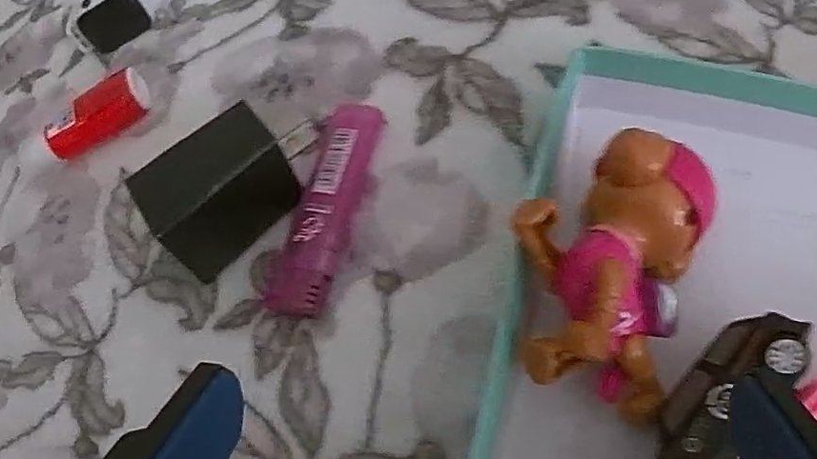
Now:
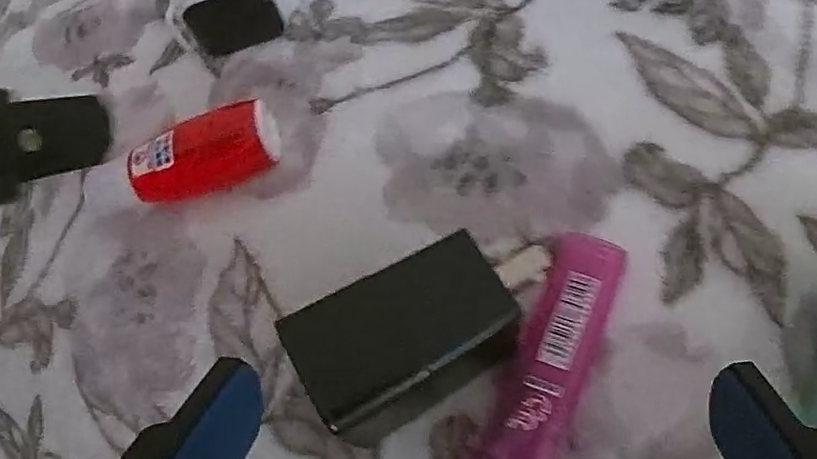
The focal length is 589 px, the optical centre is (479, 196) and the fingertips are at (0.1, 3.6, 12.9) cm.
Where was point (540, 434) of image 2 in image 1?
[317, 243]
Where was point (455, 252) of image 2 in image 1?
[235, 116]
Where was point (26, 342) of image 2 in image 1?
out of view
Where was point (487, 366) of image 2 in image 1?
[286, 210]
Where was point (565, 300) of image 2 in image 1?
[333, 148]
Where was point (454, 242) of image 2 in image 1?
[235, 110]
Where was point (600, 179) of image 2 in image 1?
[368, 70]
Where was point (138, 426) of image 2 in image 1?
[58, 315]
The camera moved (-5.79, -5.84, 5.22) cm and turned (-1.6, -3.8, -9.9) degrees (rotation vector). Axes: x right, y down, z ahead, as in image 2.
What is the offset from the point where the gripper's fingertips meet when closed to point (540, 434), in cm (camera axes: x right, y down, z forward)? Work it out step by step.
In image 1: (317, 243)
Lens distortion: small
With the camera's turn undone = (317, 243) rotated by (1.6, 3.8, 9.9) degrees = (354, 201)
Shift in y = 201 - 434 = -233 px
Pixels from centre = 201 - 196 = 5 px
Depth = (focal length * move down - pixels from centre * move ahead) / shift = (589 * (-5.84) - 5 * 5.22) / (-233) = (-3439.76 - 26.1) / (-233) = -3465.86 / (-233) = 14.9 cm
Right of the camera ~ 1.6 cm
Down from the camera ~ 6.4 cm
Offset = (right, down, depth) - fingertips = (1.6, 6.4, 14.9) - (0.1, 3.6, 12.9) = (1.5, 2.8, 2.0) cm
Between the fingers? no
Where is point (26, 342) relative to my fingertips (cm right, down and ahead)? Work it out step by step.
In image 1: out of view, so can't triangulate
Depth by eye ~ 16.7 cm
Right of the camera ~ -17.0 cm
Down from the camera ~ 5.5 cm
Offset = (right, down, depth) - fingertips = (-17.0, 5.5, 16.7) - (0.1, 3.6, 12.9) = (-17.1, 1.9, 3.8) cm
Between the fingers? no
